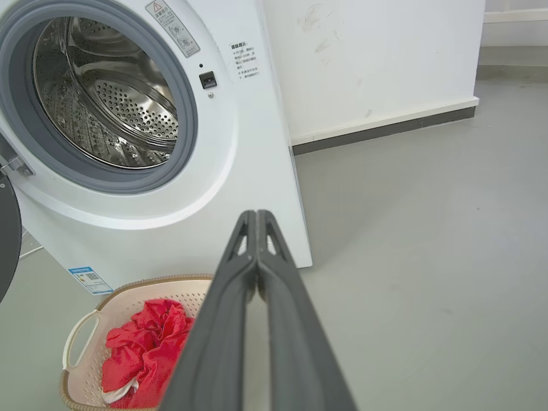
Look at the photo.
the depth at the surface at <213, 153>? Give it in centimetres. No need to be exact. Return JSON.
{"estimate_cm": 50}
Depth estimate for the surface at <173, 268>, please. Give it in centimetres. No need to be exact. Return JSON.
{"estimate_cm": 67}
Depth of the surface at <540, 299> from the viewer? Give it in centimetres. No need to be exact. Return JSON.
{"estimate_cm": 54}
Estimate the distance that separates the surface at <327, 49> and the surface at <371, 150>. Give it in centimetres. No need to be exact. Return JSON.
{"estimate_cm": 38}
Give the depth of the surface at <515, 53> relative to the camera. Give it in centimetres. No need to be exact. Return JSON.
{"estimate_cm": 130}
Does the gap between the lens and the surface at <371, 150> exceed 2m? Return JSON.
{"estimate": false}
